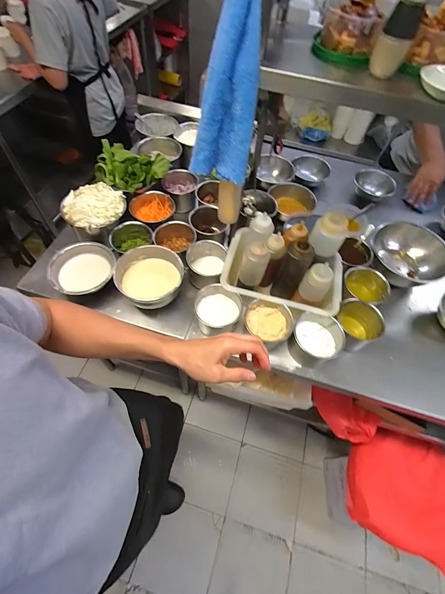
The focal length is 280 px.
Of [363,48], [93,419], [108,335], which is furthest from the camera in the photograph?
[363,48]

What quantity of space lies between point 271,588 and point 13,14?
3093 mm

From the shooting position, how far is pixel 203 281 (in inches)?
30.33

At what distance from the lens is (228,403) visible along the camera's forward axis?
4.755 feet

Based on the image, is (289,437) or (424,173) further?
(289,437)

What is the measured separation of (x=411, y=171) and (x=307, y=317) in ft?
3.200

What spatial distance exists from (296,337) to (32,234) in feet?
5.885

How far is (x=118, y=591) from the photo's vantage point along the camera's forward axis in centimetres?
108.3

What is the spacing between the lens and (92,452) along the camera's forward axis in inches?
13.49

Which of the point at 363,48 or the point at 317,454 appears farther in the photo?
the point at 317,454

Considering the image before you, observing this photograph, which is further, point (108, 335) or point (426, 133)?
point (426, 133)

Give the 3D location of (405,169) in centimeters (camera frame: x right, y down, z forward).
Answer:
(82.2, -57.5, 125.2)

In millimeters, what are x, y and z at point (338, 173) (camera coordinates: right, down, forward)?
(503, -535, 1203)

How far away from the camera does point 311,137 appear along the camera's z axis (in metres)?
2.428

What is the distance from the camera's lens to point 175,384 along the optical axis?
1492 mm

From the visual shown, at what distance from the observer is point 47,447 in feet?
0.855

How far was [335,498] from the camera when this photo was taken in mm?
1270

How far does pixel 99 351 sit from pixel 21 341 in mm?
179

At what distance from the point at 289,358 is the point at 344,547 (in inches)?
41.99

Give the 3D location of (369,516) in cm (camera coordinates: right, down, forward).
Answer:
(46.6, 69.6, 88.3)

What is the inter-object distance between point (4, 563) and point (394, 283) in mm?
956

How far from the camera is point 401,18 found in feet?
1.490

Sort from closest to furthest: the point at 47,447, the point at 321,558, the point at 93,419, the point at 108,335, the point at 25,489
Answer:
the point at 25,489 → the point at 47,447 → the point at 93,419 → the point at 108,335 → the point at 321,558
